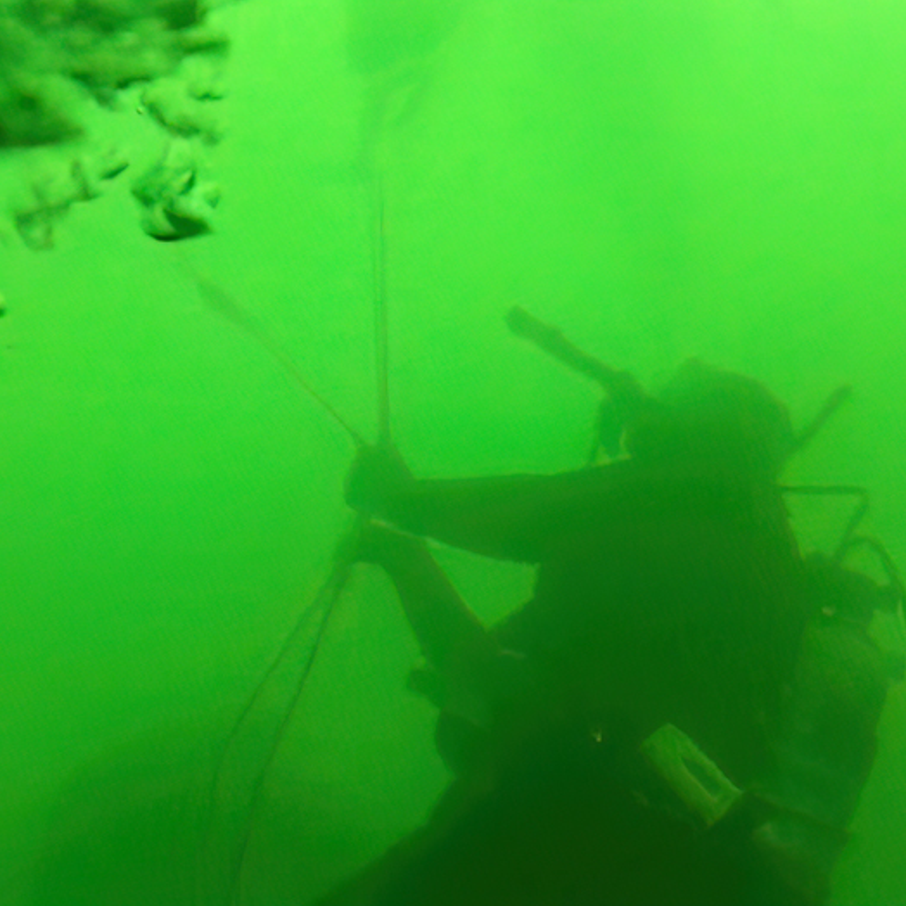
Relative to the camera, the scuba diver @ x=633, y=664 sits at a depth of 55 inches.
